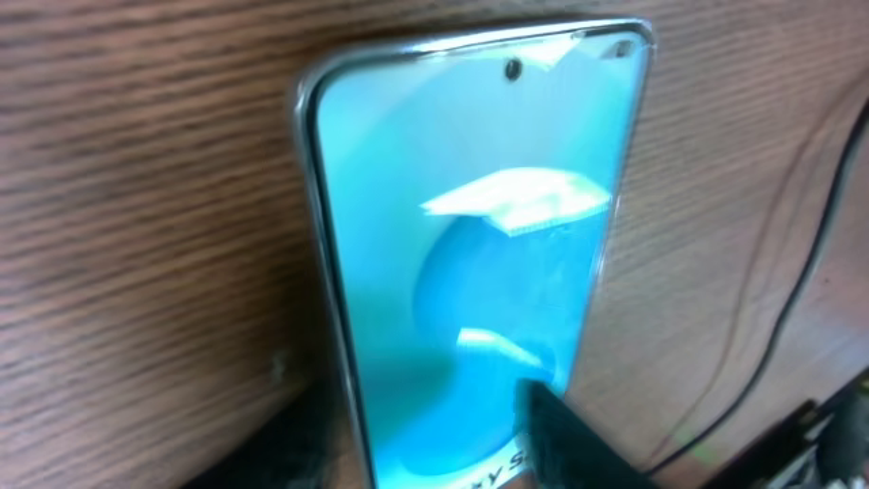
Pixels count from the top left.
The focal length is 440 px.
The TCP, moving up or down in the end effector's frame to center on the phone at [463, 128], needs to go 2 inches up.
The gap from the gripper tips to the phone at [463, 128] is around 2 inches.
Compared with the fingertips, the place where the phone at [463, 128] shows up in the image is higher.
